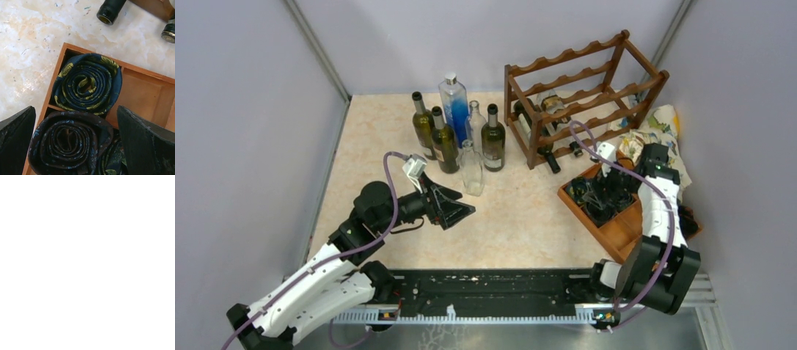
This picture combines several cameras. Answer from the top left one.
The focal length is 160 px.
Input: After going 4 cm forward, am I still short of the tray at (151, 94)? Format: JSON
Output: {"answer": true}
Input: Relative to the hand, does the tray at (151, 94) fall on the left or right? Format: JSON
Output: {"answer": "right"}
